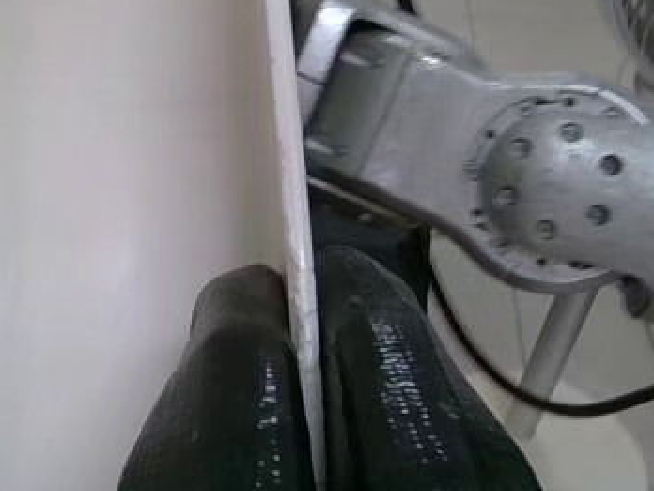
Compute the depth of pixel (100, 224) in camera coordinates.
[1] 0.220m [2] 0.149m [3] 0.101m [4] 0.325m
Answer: 2
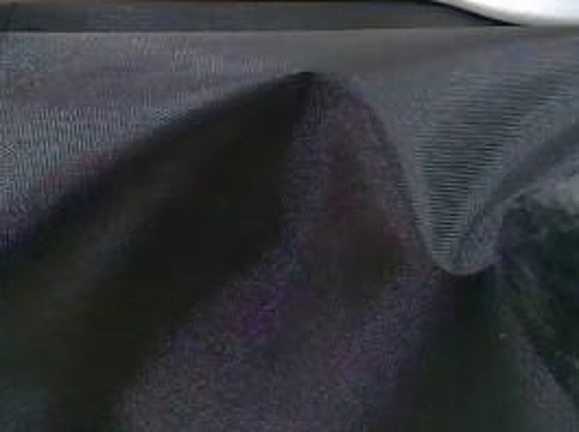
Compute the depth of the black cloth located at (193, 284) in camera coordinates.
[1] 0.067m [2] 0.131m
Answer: 2
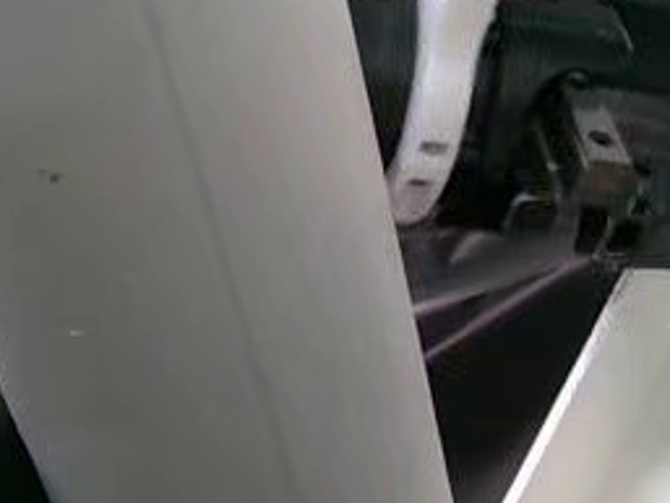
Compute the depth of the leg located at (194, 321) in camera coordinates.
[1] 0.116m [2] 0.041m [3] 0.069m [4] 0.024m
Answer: 3
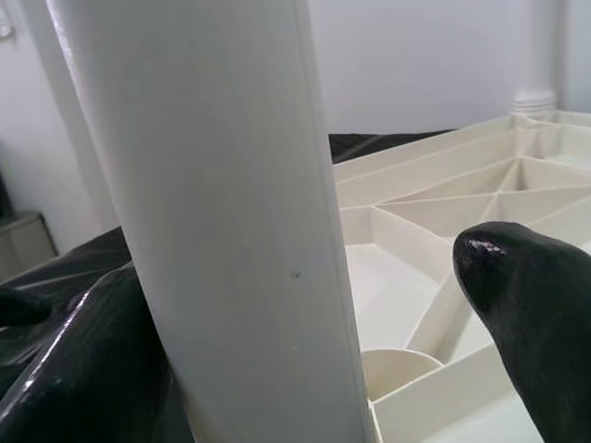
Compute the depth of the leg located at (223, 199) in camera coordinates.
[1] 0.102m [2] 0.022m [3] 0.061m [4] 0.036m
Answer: 3
